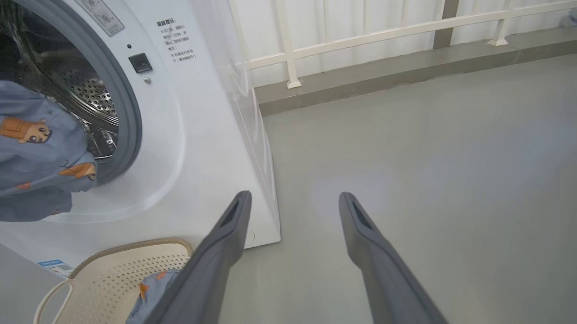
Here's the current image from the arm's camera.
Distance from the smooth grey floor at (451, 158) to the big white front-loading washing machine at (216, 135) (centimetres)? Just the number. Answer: 60.4
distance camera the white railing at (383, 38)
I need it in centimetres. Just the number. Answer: 93.6
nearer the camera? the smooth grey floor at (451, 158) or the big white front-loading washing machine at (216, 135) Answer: big white front-loading washing machine
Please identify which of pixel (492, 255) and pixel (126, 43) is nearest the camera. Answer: pixel (126, 43)
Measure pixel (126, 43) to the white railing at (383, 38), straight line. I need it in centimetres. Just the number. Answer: 99.1
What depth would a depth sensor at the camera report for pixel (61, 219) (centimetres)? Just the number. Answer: 38.4
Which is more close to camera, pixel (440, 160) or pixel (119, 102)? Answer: pixel (119, 102)
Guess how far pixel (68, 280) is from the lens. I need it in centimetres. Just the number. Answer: 39.9
